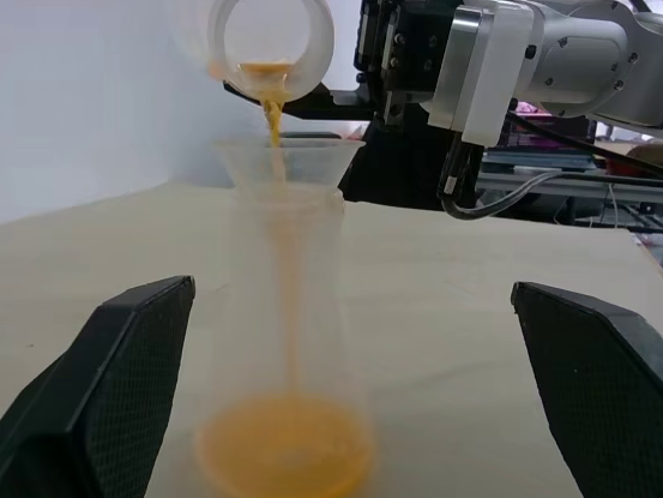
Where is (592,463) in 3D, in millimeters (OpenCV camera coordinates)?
(40, 33, 72)

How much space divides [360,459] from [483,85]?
0.179 m

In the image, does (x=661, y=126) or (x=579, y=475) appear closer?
(x=579, y=475)

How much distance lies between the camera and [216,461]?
221 millimetres

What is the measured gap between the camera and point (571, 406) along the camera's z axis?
0.079 metres

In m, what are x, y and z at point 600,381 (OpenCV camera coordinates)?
(0.041, 0.020, 0.072)

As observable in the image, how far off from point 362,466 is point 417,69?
185 mm

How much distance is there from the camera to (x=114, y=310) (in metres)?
0.073

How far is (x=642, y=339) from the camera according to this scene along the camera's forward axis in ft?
0.226

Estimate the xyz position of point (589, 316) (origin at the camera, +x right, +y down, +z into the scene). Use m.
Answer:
(0.041, 0.011, 0.076)

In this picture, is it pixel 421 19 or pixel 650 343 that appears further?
pixel 421 19

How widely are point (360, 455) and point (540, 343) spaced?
6.61 inches

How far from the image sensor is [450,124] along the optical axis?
7.99 inches

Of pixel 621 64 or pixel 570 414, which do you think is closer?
pixel 570 414

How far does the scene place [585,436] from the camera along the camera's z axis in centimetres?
7.4

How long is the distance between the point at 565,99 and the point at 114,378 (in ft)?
0.804

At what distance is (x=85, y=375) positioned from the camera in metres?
0.060

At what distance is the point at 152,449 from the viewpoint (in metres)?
0.074

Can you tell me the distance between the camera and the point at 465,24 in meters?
0.187

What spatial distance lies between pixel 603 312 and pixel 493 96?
135 mm

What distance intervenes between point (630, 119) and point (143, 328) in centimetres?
27.3
